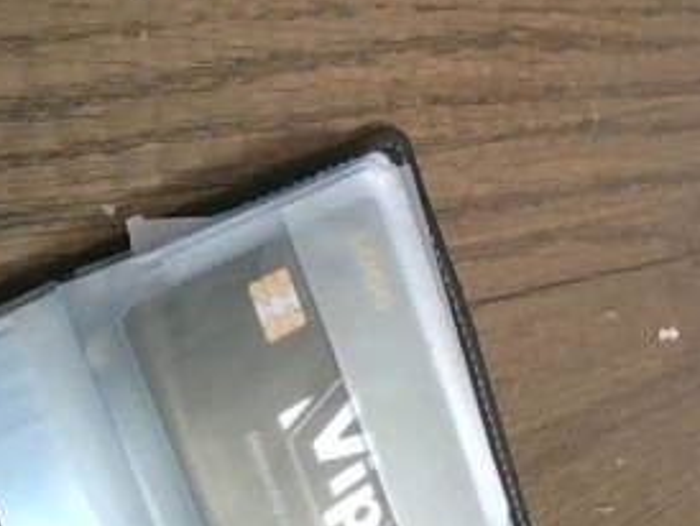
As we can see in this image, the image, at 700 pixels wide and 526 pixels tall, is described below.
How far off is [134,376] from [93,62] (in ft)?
0.18

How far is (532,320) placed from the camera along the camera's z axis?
23.6 centimetres

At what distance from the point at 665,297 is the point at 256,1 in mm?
143

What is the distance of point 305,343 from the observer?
17.8cm

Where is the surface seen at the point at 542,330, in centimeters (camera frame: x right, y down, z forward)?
(4.6, 1.6, 23.7)

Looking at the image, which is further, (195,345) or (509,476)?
(509,476)

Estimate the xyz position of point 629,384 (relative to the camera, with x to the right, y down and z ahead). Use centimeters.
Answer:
(7.2, 3.1, 25.7)

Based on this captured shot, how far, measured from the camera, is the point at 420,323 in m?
0.19

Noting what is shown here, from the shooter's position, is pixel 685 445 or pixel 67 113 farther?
pixel 685 445

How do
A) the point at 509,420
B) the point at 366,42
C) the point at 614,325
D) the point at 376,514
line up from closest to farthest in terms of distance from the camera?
the point at 376,514, the point at 366,42, the point at 509,420, the point at 614,325

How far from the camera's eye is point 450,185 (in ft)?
0.72

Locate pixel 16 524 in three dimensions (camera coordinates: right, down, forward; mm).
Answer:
(-48, 38, 150)

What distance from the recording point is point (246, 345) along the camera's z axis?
6.74 inches

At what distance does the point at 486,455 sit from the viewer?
204 millimetres

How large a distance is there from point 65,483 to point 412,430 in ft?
0.21

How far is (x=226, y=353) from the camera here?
0.17 metres

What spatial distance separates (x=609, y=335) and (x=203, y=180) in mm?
121

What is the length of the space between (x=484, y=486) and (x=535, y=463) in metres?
0.04

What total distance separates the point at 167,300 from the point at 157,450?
0.078ft

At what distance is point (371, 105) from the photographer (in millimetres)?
208

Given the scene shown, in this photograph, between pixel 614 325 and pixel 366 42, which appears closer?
pixel 366 42

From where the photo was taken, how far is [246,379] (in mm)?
171

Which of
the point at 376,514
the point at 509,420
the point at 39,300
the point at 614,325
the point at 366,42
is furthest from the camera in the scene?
the point at 614,325
